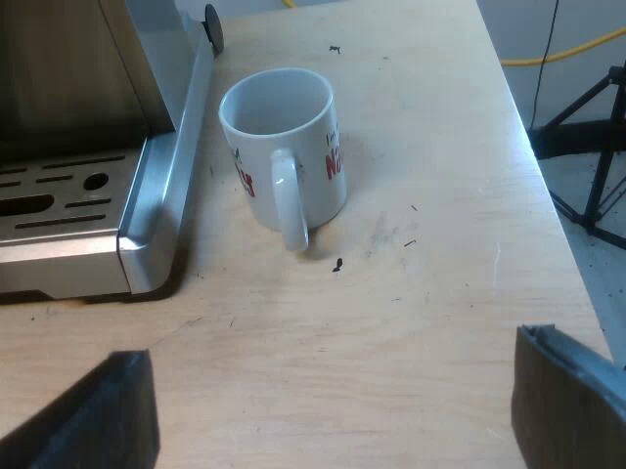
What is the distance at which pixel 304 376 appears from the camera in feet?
1.240

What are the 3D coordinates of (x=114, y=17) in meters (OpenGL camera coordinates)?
(-0.144, 0.159, -0.419)

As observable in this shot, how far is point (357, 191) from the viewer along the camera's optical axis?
484mm

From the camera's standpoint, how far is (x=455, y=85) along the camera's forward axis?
561 millimetres

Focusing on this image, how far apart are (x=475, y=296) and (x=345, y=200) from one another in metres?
0.134

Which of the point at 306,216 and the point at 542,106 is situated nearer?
the point at 306,216

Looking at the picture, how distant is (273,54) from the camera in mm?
641

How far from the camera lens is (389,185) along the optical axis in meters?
0.484

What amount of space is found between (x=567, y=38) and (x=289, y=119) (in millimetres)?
874

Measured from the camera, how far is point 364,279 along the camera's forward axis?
1.387 ft

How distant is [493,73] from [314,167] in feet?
0.804

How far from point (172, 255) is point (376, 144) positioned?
20.2cm

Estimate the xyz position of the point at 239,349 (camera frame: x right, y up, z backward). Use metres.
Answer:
(-0.055, -0.069, -0.398)

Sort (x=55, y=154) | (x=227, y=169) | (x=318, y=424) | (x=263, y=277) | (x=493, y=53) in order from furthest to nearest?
(x=493, y=53) → (x=227, y=169) → (x=55, y=154) → (x=263, y=277) → (x=318, y=424)

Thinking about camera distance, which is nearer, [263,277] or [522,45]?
[263,277]

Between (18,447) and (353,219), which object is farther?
(353,219)

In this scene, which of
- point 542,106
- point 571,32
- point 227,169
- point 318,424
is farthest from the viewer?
point 542,106

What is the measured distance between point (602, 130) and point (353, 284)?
1.227 meters

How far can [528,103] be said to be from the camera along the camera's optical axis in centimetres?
123.0

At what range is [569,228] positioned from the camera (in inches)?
52.95

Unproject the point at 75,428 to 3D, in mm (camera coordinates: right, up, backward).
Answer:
(-33, -25, -82)

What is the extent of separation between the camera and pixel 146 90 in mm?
457

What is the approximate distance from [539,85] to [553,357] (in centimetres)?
123.0
